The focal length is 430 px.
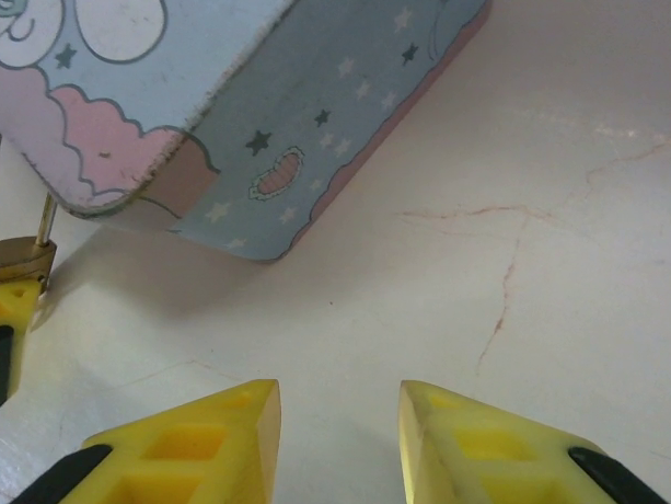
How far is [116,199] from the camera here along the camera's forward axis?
7.9cm

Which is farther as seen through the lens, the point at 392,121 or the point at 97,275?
the point at 97,275

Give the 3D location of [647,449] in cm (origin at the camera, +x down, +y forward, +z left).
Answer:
(5.0, 10.9, -7.9)

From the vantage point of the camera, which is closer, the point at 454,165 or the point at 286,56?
the point at 286,56

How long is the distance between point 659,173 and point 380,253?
8.2 centimetres

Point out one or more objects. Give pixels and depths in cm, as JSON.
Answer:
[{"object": "counter", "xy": [555, 203], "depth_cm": 12.6}]

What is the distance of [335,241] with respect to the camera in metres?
0.145

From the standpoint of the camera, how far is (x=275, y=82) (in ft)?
0.282

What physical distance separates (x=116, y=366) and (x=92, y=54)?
116 millimetres

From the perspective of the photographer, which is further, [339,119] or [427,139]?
[427,139]

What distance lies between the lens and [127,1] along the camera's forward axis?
0.088m

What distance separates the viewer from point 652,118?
12.2 centimetres

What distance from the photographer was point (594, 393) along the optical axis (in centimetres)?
11.4

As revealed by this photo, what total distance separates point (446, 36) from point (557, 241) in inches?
2.73

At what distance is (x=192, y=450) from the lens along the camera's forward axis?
7.4cm

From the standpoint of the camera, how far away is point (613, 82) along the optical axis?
0.127 m

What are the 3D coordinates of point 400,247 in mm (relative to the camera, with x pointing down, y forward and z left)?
(-2, 138, -21)

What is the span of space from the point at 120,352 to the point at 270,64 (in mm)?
130
